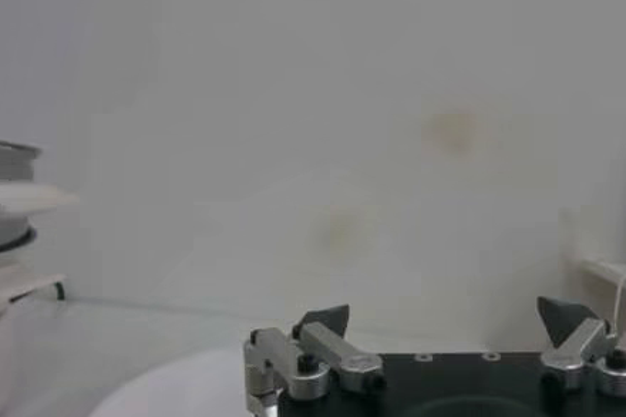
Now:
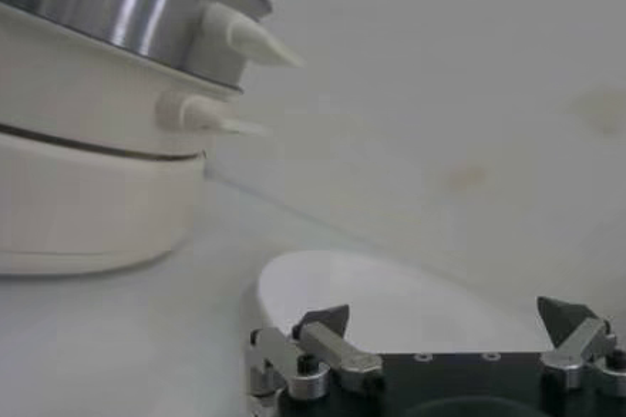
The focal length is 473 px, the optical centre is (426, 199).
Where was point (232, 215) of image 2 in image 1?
[92, 342]
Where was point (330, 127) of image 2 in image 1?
[188, 216]
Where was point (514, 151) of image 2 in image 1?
[376, 191]
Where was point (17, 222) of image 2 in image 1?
out of view
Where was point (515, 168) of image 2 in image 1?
[382, 207]
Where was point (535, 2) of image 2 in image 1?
[356, 47]
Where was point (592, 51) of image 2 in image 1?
[423, 80]
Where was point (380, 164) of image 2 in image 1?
[249, 238]
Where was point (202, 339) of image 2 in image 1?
out of view
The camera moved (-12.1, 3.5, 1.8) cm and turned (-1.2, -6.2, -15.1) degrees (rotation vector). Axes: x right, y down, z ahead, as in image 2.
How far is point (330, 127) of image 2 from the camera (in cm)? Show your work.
In image 1: (188, 216)
Lens distortion: small
With the camera's turn undone = (188, 216) rotated by (1.2, 6.2, 15.1) degrees = (253, 152)
Parallax in x = 253 - 330 = -77 px
Pixels from centre = 253 - 426 = -173 px
Depth = (focal length × move right - pixels from centre × move ahead) / parallax = (473 × (-12.1) - (-173) × 1.8) / (-77) = (-5723.3 - (-311.4)) / (-77) = -5411.9 / (-77) = 70.3 cm
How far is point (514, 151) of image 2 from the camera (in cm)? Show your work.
In image 1: (376, 191)
Lens distortion: small
With the camera's turn undone = (376, 191) rotated by (1.2, 6.2, 15.1) degrees = (432, 175)
Parallax in x = 432 - 514 = -82 px
Pixels from centre = 432 - 426 = 6 px
Depth = (focal length × move right - pixels from centre × move ahead) / parallax = (473 × (-12.1) - 6 × 1.8) / (-82) = (-5723.3 - 10.8) / (-82) = -5734.1 / (-82) = 69.9 cm
